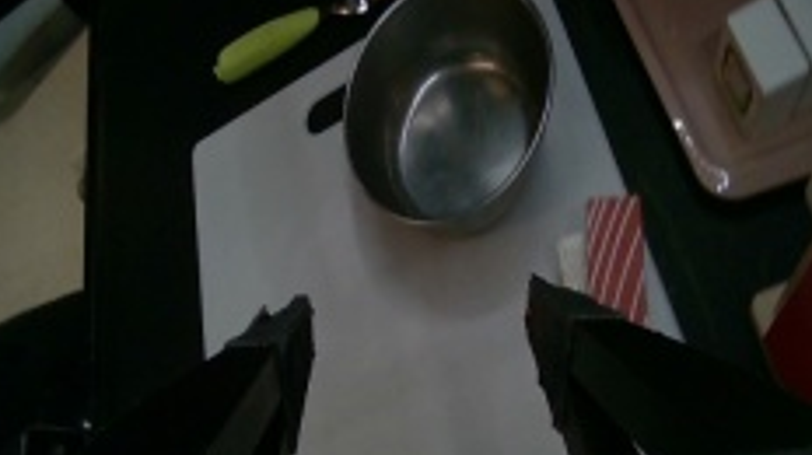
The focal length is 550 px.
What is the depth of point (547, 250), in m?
0.312
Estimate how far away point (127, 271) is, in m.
0.422
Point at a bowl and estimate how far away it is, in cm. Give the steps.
Position in the image: (449, 96)
Endpoints: (354, 66), (543, 129)
Size in pixels = sqrt((543 - 354)^2 + (129 - 66)^2) = 199 px
Real size: about 12.0 cm
Depth = focal length * real size / size in pixels = 550 * 12.0 / 199 = 33.2 cm
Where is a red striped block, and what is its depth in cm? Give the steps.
Position in the image: (614, 232)
Endpoints: (590, 262), (642, 259)
Size in pixels = sqrt((642 - 590)^2 + (262 - 259)^2) = 52 px
Real size: about 2.4 cm
Depth = focal length * real size / size in pixels = 550 * 2.4 / 52 = 25.4 cm
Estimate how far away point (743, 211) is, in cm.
28.3
